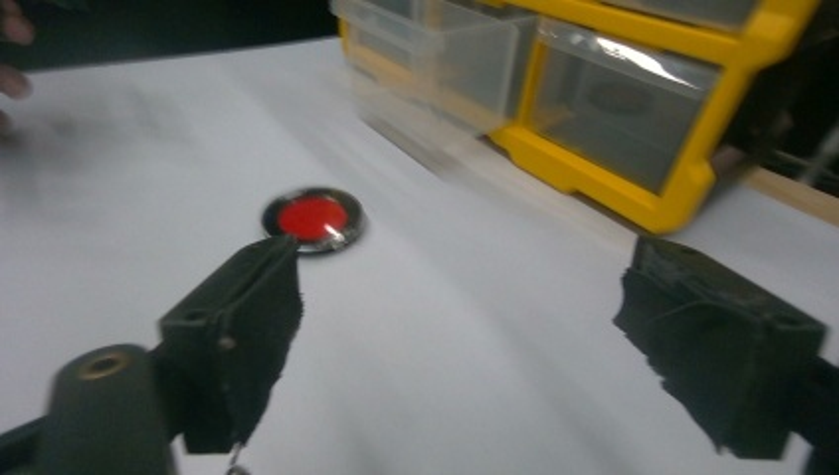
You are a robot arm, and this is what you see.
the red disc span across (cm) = 4.2
